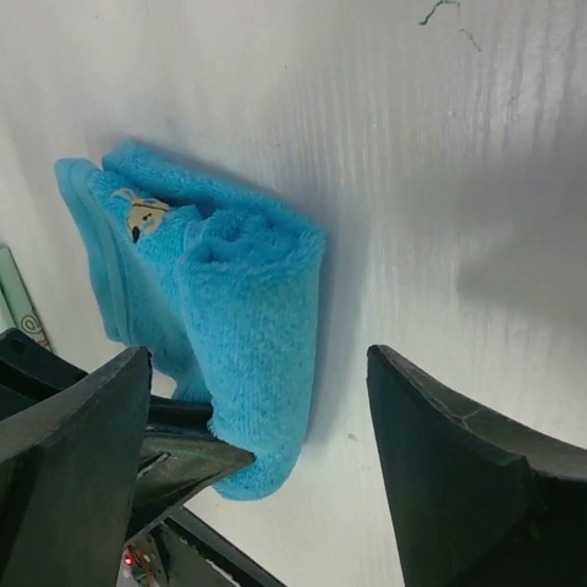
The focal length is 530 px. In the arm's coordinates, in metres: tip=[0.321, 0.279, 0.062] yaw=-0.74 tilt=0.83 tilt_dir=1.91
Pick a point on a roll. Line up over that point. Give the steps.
Roll: pixel (254, 367)
Spot straight below the gripper: (367, 286)
Gap right in the image ~ -0.020 m
Gap up in the image ~ -0.025 m
Image right, in the arm's axes = (cos(yaw), sin(yaw)) = (cos(-0.74), sin(-0.74)) = (0.738, -0.674)
Image up, in the arm's axes = (-sin(yaw), cos(yaw)) = (0.674, 0.738)
Move = gap right * image right + gap up * image up = -0.020 * (0.738, -0.674) + (-0.025) * (0.674, 0.738) = (-0.032, -0.005) m
Target = tip + move = (0.321, 0.279) + (-0.032, -0.005) = (0.289, 0.274) m
Length of the move = sqrt((-0.032)**2 + (-0.005)**2) = 0.032 m
Already lined up (within 0.02 m)? 0.032 >= 0.02, so no
